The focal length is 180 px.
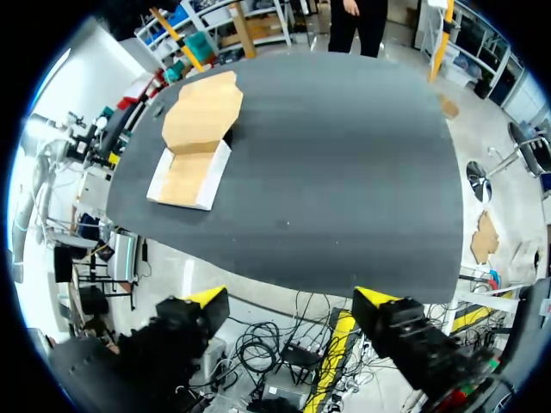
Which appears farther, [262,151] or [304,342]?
[304,342]

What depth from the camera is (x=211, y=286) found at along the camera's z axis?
110.7 cm

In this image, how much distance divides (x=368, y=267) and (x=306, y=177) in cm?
18.4

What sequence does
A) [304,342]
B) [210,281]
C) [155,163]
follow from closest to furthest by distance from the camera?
[155,163] < [304,342] < [210,281]

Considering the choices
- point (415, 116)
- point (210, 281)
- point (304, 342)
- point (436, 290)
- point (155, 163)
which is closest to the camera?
point (436, 290)

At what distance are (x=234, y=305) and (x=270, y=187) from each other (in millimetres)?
892

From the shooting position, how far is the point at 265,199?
12.52 inches

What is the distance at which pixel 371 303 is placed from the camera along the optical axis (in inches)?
3.36

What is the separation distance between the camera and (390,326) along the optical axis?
0.206 ft

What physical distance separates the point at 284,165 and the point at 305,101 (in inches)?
7.30

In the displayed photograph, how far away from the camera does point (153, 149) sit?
1.480 ft

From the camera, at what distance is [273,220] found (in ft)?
1.005

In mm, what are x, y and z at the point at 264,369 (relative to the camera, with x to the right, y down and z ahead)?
(-139, 897, 807)

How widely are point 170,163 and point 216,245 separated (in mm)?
279

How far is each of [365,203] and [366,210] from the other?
1.2 cm

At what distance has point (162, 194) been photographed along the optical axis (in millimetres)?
382

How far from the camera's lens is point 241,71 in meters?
0.446

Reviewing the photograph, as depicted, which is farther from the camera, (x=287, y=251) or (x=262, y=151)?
(x=262, y=151)

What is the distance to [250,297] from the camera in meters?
1.027

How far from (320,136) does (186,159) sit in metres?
0.327

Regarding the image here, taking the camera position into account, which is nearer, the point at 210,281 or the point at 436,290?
the point at 436,290

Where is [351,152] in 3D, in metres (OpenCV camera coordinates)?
(0.118, -0.126, 0.304)

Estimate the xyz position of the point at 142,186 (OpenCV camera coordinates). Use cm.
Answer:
(-45.5, -10.7, 42.2)
